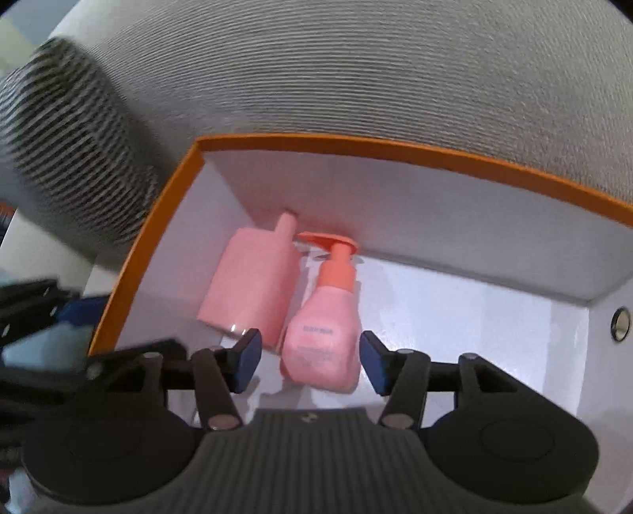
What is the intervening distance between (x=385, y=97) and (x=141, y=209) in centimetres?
19.5

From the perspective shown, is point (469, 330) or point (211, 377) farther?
point (469, 330)

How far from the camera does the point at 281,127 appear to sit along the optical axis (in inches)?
6.44

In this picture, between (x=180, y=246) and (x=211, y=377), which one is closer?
(x=211, y=377)

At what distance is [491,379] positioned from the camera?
0.240 feet

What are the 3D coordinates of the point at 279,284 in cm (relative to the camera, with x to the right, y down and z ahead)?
(-2.1, 1.2, 20.2)

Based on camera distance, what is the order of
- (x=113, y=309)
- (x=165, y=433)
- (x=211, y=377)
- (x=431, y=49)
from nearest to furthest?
(x=165, y=433), (x=211, y=377), (x=431, y=49), (x=113, y=309)

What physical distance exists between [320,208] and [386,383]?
0.13 metres

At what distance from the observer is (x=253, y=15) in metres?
0.11

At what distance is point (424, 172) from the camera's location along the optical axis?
143mm

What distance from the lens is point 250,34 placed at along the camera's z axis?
0.12m

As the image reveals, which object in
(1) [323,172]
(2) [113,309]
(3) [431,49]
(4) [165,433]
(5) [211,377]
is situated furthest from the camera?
(1) [323,172]

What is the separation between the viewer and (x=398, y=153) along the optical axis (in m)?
0.14

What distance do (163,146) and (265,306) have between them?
0.471 ft

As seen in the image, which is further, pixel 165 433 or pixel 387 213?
pixel 387 213

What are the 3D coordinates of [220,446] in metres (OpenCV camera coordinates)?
(-0.017, 0.033, 0.048)

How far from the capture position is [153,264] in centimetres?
16.0

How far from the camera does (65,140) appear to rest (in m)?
0.13

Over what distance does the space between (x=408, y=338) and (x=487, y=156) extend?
126mm

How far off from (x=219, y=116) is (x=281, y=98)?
0.146ft

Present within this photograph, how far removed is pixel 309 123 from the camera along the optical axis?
15.6cm

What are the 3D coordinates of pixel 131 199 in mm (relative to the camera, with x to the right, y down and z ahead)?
(-138, -51, 201)

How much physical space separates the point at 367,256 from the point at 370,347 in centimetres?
12.0
